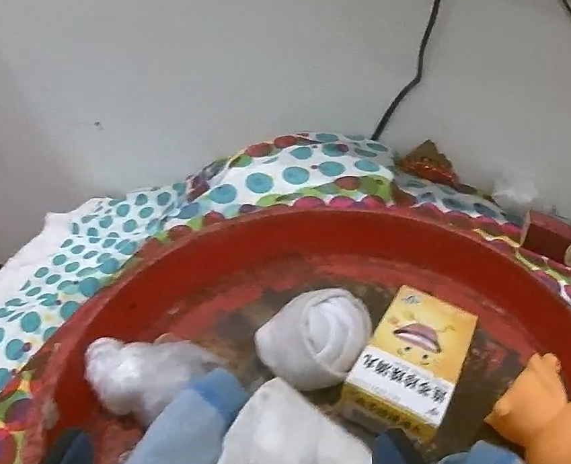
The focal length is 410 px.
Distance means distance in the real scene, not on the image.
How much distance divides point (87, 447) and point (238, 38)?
0.481m

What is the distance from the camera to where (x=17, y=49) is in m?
0.605

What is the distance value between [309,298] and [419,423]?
0.082 m

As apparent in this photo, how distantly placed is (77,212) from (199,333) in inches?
21.11

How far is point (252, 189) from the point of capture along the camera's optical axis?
1.211 feet

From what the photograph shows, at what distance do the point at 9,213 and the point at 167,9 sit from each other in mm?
756

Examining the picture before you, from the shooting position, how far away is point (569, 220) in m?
0.391

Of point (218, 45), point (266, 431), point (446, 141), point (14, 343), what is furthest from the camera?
point (218, 45)

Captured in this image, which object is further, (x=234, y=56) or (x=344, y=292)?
(x=234, y=56)

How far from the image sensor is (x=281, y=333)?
201mm

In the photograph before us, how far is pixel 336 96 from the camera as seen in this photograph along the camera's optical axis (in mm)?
462

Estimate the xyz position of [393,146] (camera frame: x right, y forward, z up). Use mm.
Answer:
(125, 464, 101)

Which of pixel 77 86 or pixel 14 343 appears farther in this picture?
pixel 77 86

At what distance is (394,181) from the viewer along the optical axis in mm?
393

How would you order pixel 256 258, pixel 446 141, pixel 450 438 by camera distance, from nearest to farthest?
pixel 450 438 → pixel 256 258 → pixel 446 141

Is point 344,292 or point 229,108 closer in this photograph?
point 344,292

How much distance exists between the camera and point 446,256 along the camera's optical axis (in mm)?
289

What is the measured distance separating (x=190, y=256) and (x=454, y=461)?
0.196 m

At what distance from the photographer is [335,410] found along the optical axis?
19.8cm

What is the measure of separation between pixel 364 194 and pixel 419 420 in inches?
9.14

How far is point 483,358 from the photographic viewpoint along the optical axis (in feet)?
0.765

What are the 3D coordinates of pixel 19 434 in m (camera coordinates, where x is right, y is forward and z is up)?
(-0.144, 0.171, -0.105)

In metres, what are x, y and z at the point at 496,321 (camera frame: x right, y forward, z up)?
(0.150, 0.261, -0.054)
